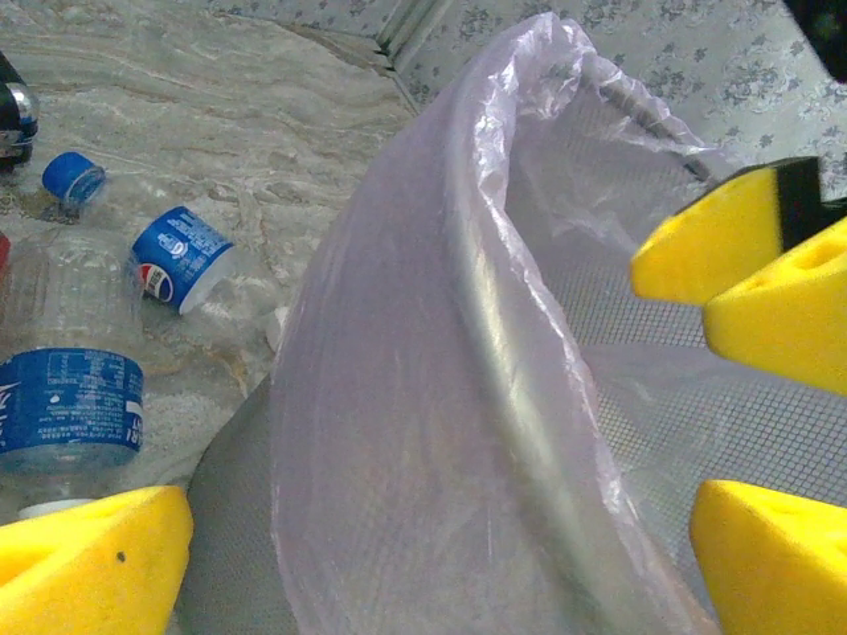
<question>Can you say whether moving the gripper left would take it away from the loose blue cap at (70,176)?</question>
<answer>nope</answer>
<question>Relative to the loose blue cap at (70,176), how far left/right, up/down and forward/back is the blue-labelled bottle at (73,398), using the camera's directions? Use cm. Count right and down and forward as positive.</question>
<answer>5.7, 12.2, -7.9</answer>
